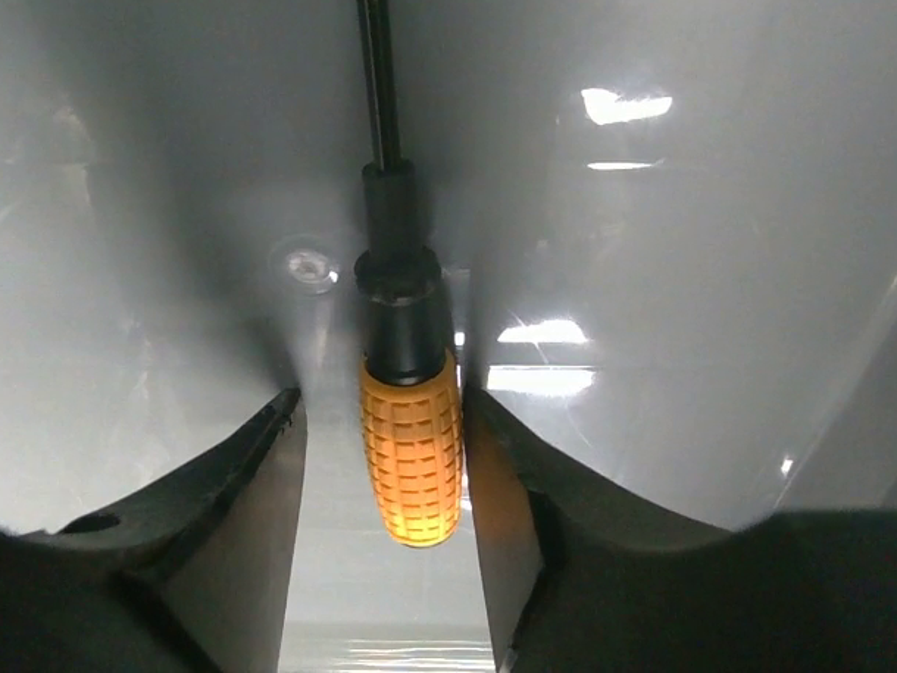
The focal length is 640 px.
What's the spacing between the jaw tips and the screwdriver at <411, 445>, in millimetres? About 17 mm.
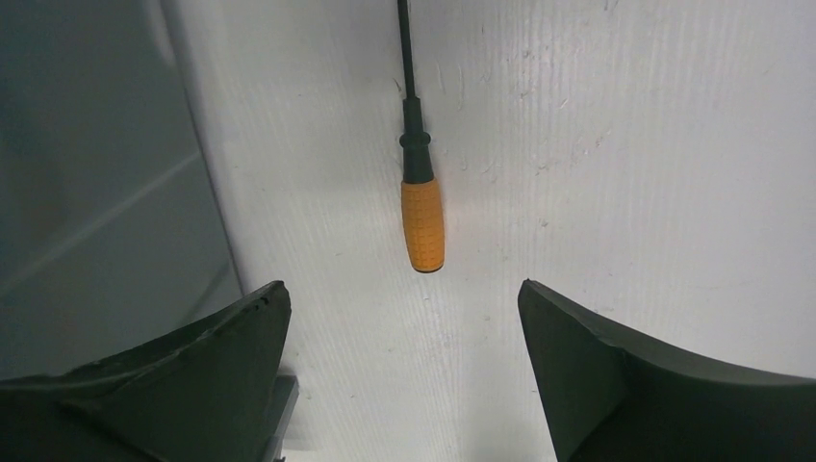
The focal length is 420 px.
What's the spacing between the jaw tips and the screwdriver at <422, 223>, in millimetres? About 77 mm.
